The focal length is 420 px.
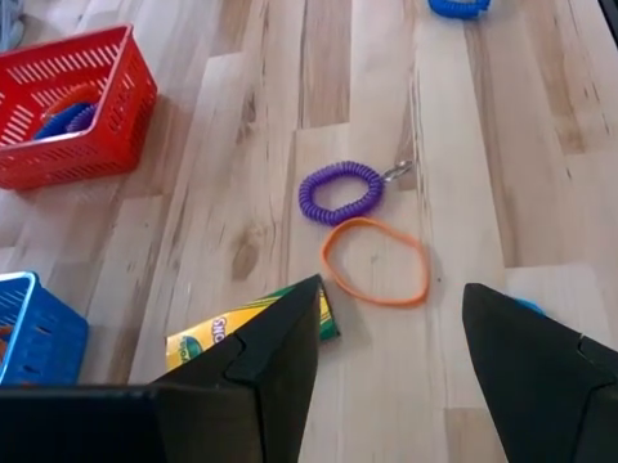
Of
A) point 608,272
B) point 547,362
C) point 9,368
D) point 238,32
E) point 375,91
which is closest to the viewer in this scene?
point 547,362

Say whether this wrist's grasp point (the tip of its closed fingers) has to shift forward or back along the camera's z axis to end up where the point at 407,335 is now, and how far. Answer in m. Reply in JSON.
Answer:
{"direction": "forward", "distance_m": 0.109}

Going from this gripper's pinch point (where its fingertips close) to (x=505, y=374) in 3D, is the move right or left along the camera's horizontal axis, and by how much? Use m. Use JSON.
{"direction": "right", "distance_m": 0.017}

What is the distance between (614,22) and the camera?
0.265 metres

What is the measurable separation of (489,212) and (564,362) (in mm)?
186

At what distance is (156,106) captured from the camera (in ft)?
1.232

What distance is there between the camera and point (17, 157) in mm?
320

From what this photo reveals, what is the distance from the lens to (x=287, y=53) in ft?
1.164

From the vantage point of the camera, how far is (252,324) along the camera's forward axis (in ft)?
0.267

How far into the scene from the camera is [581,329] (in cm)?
18.9

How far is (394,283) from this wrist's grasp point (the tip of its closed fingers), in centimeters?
12.7

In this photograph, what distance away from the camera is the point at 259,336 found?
0.251 ft

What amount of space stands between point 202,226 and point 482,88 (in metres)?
0.214

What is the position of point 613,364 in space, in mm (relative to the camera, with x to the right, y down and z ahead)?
(47, 21, 59)

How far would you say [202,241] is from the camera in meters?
0.289

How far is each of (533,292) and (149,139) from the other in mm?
308

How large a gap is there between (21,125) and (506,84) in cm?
41.1

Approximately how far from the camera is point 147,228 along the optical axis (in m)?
0.311

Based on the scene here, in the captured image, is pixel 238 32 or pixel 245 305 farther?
pixel 238 32

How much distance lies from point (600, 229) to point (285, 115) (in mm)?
226

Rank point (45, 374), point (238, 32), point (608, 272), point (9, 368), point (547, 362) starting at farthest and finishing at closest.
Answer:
point (238, 32) → point (45, 374) → point (9, 368) → point (608, 272) → point (547, 362)

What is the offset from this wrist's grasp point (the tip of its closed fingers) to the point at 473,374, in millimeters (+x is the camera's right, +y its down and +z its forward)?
(59, 51, 89)

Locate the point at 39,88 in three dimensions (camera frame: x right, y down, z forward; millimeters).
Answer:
(-239, -128, 397)

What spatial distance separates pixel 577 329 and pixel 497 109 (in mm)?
148

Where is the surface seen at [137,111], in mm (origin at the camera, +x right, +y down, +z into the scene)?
(-135, -95, 346)

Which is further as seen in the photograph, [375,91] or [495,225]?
[375,91]
